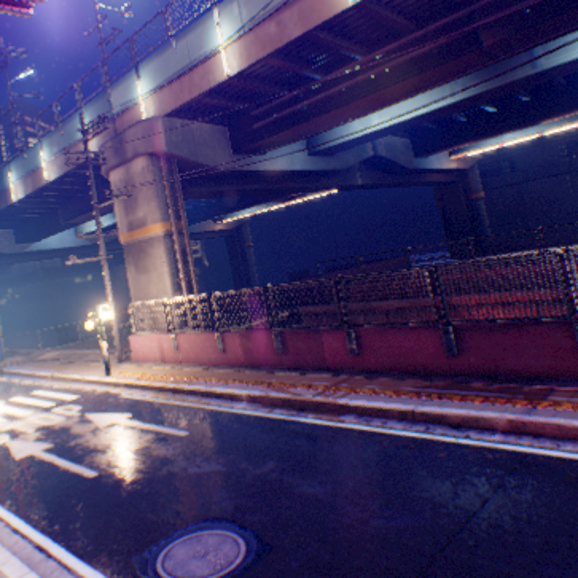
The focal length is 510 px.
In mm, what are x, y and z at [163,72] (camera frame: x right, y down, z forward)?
(-4967, -8572, 18636)

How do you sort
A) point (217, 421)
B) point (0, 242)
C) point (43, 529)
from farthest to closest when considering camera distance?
point (0, 242)
point (217, 421)
point (43, 529)

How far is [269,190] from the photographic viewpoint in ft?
84.7

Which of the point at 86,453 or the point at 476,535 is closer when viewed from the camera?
the point at 476,535

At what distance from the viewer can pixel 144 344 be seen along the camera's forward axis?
18.5 meters

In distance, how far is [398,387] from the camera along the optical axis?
36.3 feet

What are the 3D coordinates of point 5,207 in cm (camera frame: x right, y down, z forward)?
(-1881, -536, 3073)

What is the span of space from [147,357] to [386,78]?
503 inches

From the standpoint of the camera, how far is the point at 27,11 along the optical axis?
409cm

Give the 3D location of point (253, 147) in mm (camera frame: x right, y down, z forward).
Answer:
(-1608, -6246, 21634)

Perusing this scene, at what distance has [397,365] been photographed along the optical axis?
12153mm

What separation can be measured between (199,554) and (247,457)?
276 cm

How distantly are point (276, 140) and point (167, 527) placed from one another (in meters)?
17.3

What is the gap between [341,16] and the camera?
48.1 feet

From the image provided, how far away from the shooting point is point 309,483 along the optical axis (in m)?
7.76

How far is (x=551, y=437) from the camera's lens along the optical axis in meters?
8.33

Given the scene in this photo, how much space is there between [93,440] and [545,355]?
356 inches

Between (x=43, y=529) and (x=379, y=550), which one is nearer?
(x=379, y=550)

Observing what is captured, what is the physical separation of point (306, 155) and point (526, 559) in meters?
22.3

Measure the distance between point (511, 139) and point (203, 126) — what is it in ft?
78.5

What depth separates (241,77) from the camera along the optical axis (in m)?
17.4

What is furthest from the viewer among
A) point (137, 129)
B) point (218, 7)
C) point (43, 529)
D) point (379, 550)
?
point (137, 129)

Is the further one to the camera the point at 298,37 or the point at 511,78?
the point at 511,78
